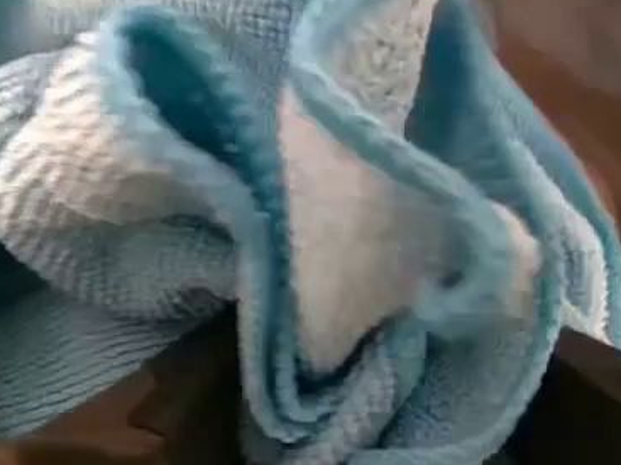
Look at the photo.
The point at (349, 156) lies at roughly 68 mm from the camera.
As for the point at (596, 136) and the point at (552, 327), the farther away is the point at (596, 136).
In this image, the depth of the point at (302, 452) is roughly 76 mm.
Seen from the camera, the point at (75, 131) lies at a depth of 72 mm.
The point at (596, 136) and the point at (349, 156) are 105 mm apart.
